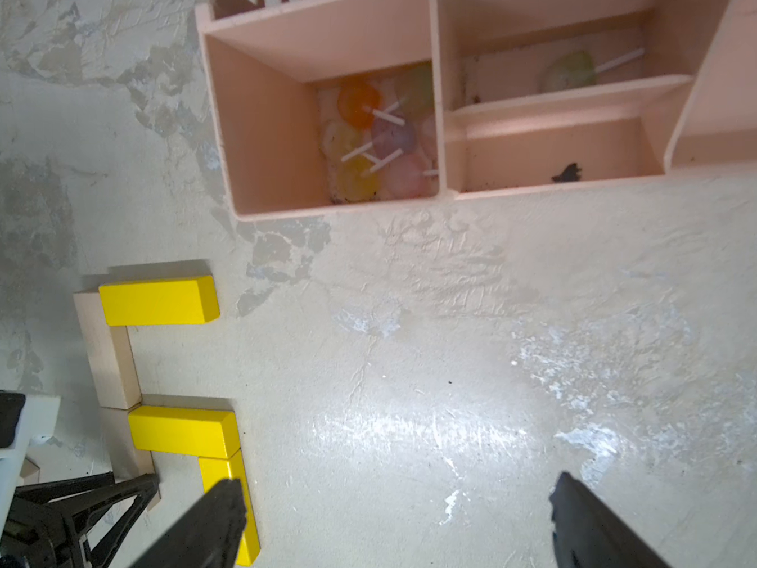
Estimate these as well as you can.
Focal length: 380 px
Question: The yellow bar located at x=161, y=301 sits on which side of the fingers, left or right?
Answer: That's left.

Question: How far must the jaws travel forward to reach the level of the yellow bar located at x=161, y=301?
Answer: About 17.7 cm, forward only.

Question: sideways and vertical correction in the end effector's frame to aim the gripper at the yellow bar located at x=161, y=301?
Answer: You'd move 17.1 cm left and 3.7 cm down.

